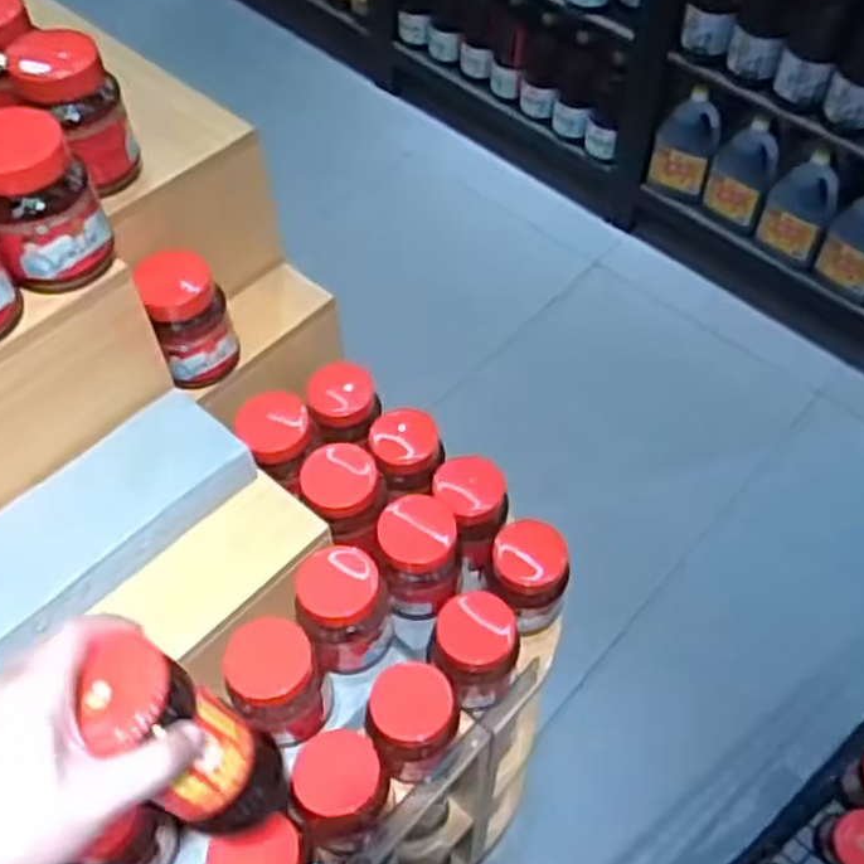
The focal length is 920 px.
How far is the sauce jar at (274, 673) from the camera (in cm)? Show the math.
Edge pixels: (279, 617), (280, 742)
Real size ≈ 11.1 cm
Size in the image = √((280 − 279)² + (742 − 617)²) = 125 px
Depth = focal length × real size ÷ size in the image = 920 × 11.1 ÷ 125 = 81.7 cm
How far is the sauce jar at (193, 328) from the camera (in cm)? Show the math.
Edge pixels: (163, 249), (217, 382)
Real size ≈ 13.7 cm
Size in the image = √((217 − 163)² + (382 − 249)²) = 144 px
Depth = focal length × real size ÷ size in the image = 920 × 13.7 ÷ 144 = 87.5 cm
